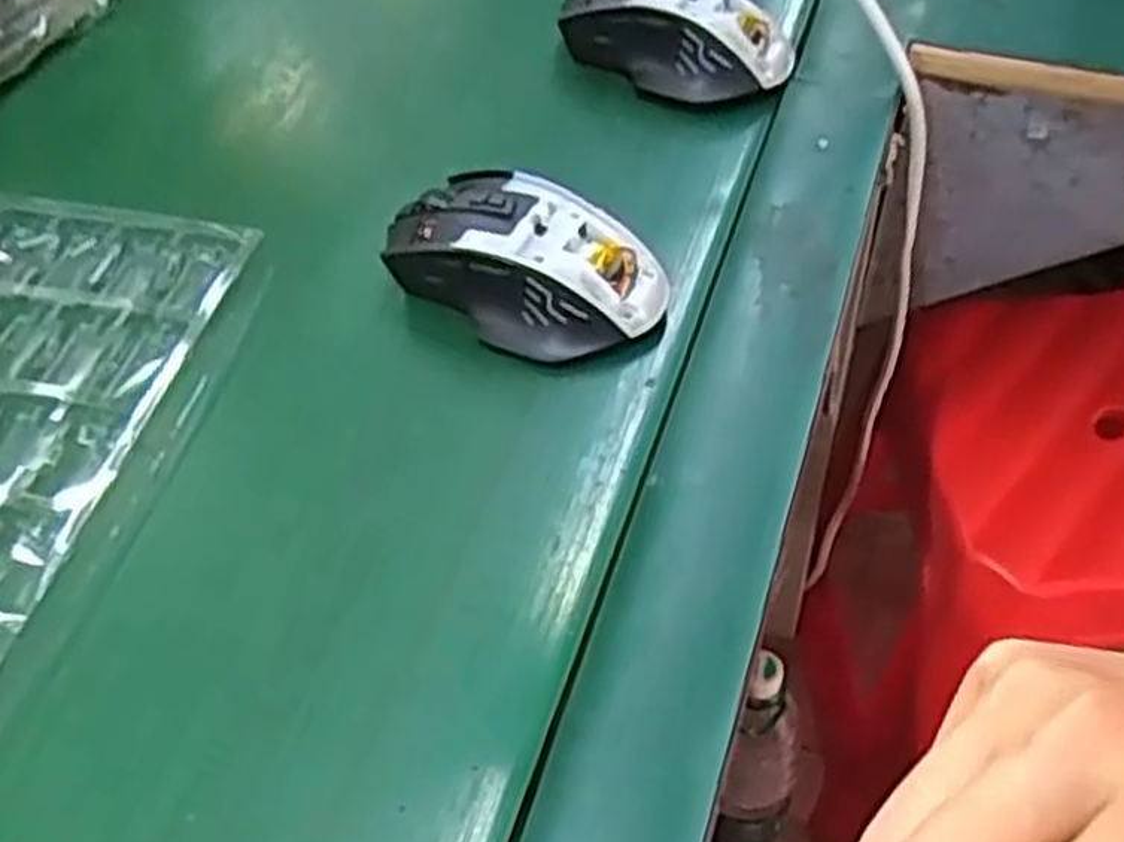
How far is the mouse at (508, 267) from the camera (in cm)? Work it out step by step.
Edge pixels: (421, 194), (640, 339)
Actual size ~ 10.3 cm
Apparent size = sqrt((640 - 421)**2 + (339 - 194)**2) = 263 px
Focal length ~ 1120 px
Distance = focal length * actual size / apparent size = 1120 * 10.3 / 263 = 43.9 cm
